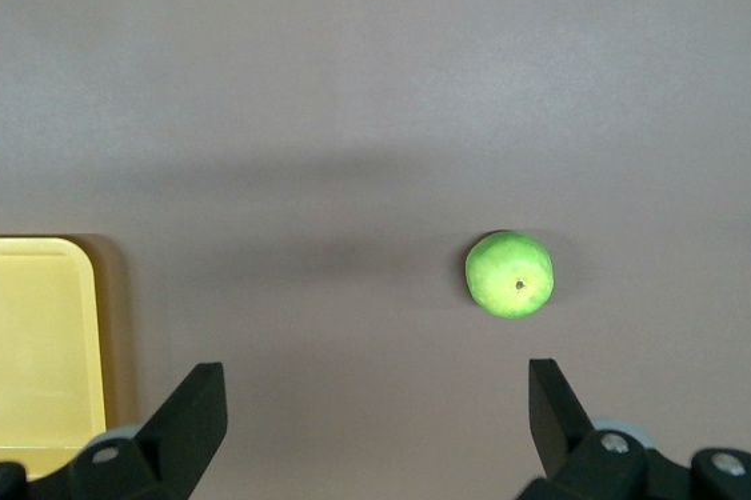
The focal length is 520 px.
- the apple approach depth from the fingertips: 28 centimetres
- the apple left-right offset from the jaws: right by 10 centimetres
